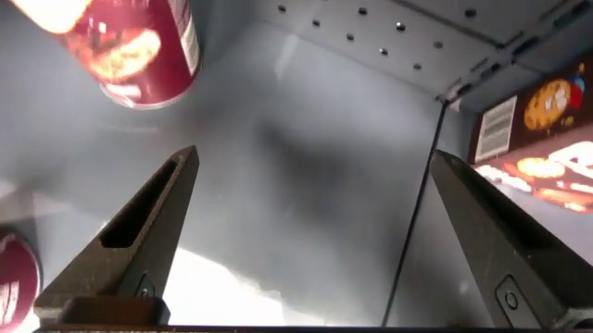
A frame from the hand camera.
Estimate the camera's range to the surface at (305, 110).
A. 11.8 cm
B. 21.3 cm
B. 21.3 cm
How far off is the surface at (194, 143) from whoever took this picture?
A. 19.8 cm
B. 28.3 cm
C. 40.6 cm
A. 19.8 cm
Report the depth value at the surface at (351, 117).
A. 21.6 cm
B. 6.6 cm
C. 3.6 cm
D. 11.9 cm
A. 21.6 cm
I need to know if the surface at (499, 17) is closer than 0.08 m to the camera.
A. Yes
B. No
B. No
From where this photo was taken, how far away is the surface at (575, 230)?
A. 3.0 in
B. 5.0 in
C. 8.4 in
C. 8.4 in
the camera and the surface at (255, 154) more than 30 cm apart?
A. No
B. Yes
A. No
